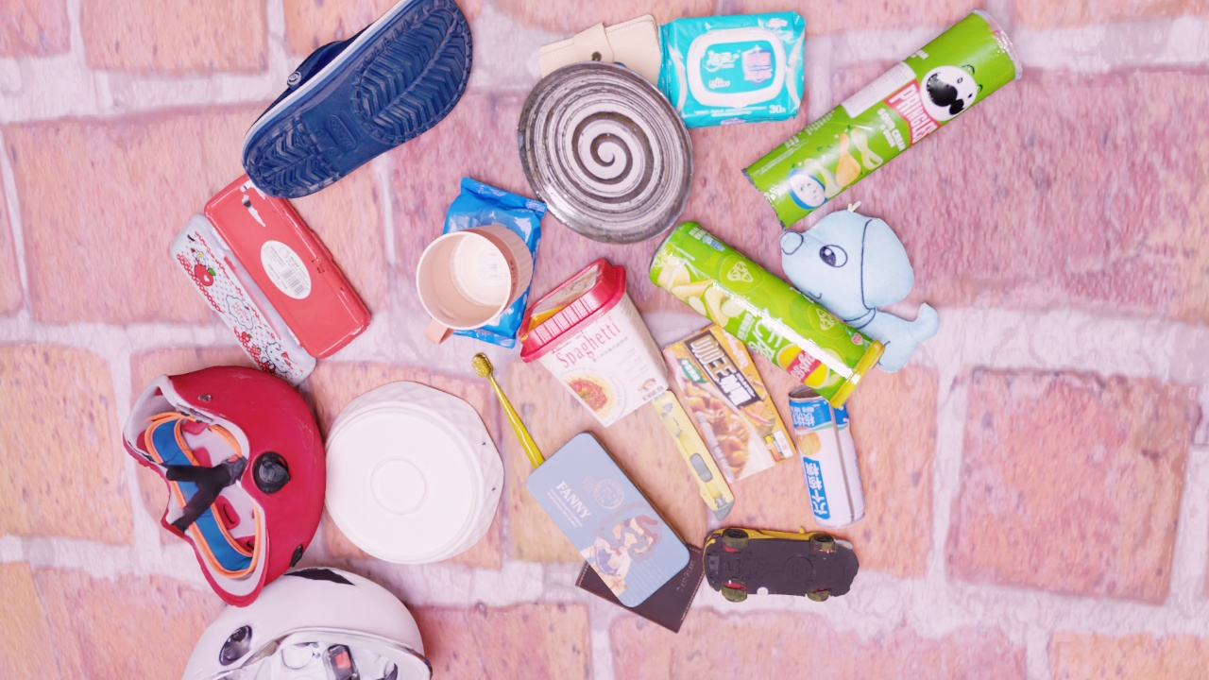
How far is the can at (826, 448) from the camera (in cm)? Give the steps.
Opposite edges: (805, 385), (834, 527)
Actual size parallel to the image plane ≈ 14.0 cm
Apparent size = √((834 − 805)² + (527 − 385)²) = 145 px
Focal length ≈ 870 px
Depth = focal length × actual size ÷ apparent size = 870 × 14.0 ÷ 145 = 84.0 cm
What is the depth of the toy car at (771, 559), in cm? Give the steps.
Opposite edges: (703, 564), (858, 564)
Actual size parallel to the image plane ≈ 15.7 cm
Apparent size = 858 − 703 = 155 px
Depth = focal length × actual size ÷ apparent size = 870 × 15.7 ÷ 155 = 88.1 cm
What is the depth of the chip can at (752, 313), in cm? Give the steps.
Opposite edges: (662, 242), (862, 377)
Actual size parallel to the image plane ≈ 22.2 cm
Apparent size = √((862 − 662)² + (377 − 242)²) = 241 px
Depth = focal length × actual size ÷ apparent size = 870 × 22.2 ÷ 241 = 80.1 cm
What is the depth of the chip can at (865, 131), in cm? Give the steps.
Opposite edges: (765, 197), (1008, 37)
Actual size parallel to the image plane ≈ 25.6 cm
Apparent size = √((1008 − 765)² + (197 − 37)²) = 291 px
Depth = focal length × actual size ÷ apparent size = 870 × 25.6 ÷ 291 = 76.5 cm
